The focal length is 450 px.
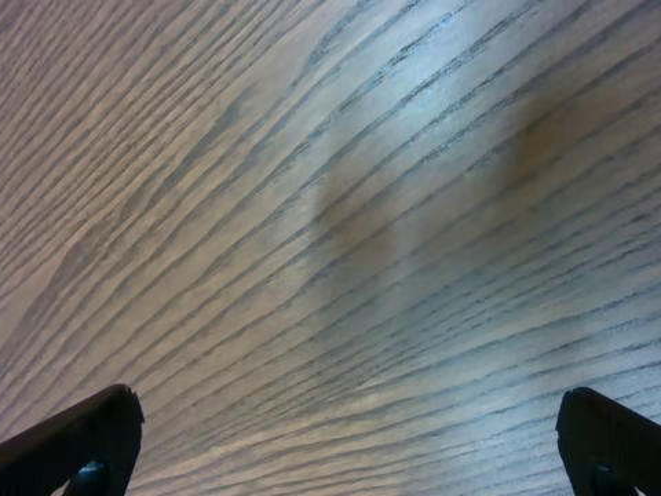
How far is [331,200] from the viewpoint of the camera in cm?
16.3

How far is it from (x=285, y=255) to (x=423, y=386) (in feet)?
0.247

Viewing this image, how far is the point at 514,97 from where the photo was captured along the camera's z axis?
13.2 cm

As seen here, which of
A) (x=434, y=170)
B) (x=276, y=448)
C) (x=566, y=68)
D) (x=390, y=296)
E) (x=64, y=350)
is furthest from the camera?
(x=64, y=350)

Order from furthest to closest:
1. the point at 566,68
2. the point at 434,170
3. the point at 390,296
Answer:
the point at 390,296, the point at 434,170, the point at 566,68

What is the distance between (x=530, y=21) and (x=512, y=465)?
0.161 m

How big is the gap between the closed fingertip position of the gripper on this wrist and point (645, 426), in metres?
0.054

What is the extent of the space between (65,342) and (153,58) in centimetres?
15.7

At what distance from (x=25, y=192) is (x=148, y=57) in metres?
0.096

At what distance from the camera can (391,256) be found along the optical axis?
162 millimetres

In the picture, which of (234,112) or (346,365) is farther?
(346,365)

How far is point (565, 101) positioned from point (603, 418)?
0.301 ft

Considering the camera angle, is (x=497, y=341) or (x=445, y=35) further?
(x=497, y=341)

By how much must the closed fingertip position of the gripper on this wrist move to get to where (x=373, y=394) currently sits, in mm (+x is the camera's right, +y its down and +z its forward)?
(14, 27, 91)

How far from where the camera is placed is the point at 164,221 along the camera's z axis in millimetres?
190

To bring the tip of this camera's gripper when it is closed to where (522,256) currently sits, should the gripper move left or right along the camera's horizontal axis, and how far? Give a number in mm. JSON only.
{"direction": "right", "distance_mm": 61}

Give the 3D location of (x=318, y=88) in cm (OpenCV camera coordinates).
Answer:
(-0.4, -5.4, 15.1)

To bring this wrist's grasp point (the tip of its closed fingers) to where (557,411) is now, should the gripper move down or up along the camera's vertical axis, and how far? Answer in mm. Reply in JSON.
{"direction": "down", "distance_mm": 26}

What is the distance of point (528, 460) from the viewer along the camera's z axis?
172 millimetres

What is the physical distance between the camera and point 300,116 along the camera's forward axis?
15.6 centimetres

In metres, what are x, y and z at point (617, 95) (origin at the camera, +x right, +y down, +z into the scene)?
(0.082, -0.044, 0.123)

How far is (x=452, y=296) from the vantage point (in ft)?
0.525

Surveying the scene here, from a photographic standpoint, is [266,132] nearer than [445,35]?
No

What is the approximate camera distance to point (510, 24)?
0.415 feet

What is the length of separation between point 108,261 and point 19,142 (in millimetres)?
64

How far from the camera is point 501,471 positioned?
0.585 ft

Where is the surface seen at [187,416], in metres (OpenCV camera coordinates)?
(-0.071, 0.085, 0.226)
